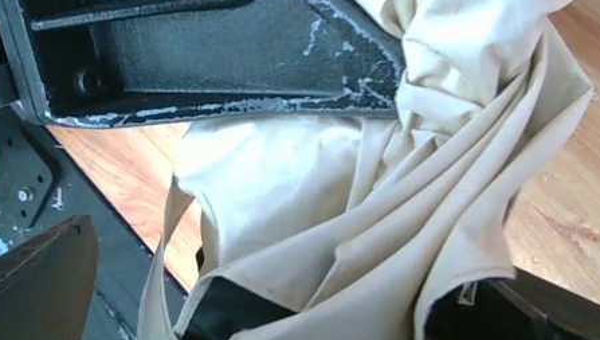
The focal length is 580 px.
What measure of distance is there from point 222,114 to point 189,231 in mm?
258

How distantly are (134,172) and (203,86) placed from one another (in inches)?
10.80

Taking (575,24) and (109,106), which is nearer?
(109,106)

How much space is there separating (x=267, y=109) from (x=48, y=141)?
34.6 centimetres

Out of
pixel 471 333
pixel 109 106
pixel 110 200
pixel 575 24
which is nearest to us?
pixel 471 333

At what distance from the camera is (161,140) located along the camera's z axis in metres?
0.363

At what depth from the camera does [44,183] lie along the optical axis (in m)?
0.412

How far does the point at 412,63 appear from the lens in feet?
0.327

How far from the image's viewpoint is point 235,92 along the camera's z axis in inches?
4.72

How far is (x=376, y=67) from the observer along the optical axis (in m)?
0.105

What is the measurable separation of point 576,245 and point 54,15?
9.31 inches

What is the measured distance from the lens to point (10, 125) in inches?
16.38

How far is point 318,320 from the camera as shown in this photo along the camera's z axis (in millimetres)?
88

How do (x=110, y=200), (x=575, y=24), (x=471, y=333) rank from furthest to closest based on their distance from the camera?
(x=110, y=200) → (x=575, y=24) → (x=471, y=333)

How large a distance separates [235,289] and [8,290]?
3.9cm

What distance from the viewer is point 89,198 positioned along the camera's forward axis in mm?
406

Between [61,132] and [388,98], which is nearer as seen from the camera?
[388,98]

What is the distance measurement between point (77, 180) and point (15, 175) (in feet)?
0.203

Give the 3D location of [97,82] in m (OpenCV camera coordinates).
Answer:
(-0.047, -0.020, 0.129)

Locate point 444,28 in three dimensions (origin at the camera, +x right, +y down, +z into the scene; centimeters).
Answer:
(2.3, -2.3, 9.4)

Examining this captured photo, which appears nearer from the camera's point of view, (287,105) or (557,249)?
(287,105)

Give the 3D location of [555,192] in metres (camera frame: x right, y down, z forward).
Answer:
(0.111, 0.010, 0.263)

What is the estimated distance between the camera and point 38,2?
115mm
